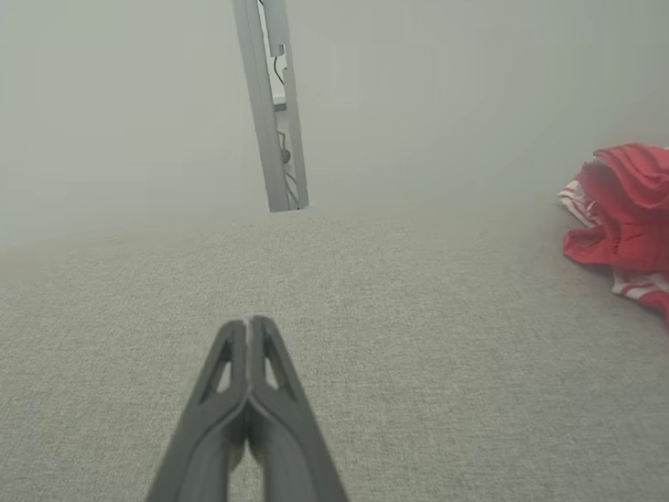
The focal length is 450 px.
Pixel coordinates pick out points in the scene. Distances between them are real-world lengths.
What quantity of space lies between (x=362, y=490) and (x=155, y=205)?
720mm

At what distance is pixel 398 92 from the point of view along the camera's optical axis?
0.738m

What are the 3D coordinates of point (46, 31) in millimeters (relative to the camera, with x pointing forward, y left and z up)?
(658, 447, 348)

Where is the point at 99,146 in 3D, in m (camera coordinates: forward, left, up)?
(0.741, 0.406, 0.186)

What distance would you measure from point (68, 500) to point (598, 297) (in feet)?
1.012

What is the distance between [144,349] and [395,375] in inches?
6.14

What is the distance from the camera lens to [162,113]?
2.378 feet

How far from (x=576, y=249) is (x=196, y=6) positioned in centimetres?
60.7

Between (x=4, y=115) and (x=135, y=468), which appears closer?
(x=135, y=468)

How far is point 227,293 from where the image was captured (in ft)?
1.059

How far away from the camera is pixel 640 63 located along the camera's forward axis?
728mm

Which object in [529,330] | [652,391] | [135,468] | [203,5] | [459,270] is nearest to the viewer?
[135,468]

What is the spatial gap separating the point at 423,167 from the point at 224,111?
33.4cm

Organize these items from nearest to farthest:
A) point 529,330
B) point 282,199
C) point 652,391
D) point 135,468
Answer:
point 135,468 → point 652,391 → point 529,330 → point 282,199

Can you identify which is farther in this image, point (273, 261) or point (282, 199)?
point (282, 199)

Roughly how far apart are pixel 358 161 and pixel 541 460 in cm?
63.4

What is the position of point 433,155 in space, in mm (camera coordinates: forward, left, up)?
(781, -152, 150)

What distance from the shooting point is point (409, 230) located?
0.396 m

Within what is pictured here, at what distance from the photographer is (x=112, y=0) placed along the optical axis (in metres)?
0.651

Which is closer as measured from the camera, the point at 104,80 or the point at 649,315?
the point at 649,315

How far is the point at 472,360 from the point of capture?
0.812 ft

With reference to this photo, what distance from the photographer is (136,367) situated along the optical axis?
25.7 centimetres

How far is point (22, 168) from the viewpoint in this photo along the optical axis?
0.748 m
